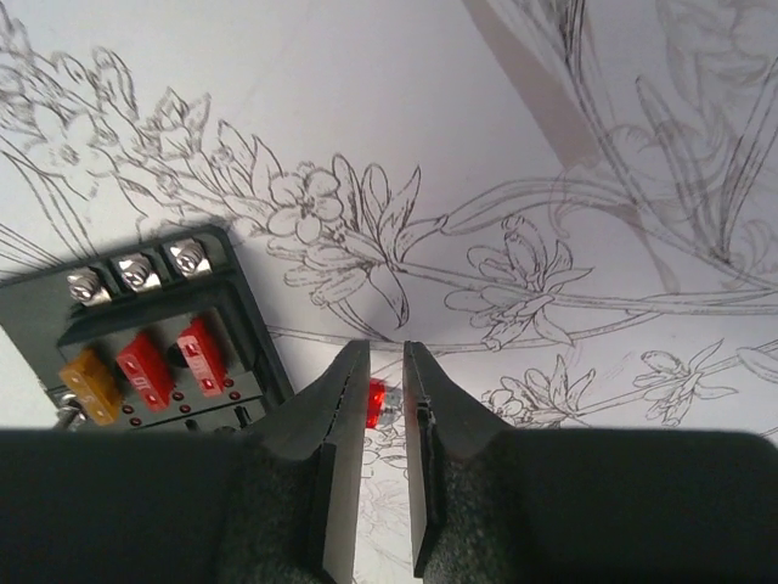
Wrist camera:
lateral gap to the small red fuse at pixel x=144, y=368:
left 2.3 inches
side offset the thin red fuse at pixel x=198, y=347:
left 1.7 inches
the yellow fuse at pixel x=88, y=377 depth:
4.7 inches
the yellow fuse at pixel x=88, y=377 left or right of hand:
left
